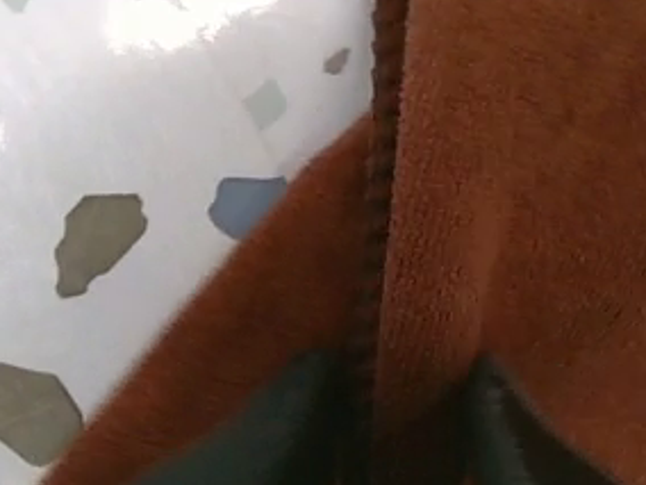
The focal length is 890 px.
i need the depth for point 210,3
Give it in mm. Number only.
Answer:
143
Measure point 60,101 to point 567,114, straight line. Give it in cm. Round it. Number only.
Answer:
8
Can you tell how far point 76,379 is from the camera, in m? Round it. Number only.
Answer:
0.15
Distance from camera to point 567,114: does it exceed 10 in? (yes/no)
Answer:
no
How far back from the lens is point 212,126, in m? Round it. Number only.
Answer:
0.15
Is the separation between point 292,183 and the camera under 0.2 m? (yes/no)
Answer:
yes
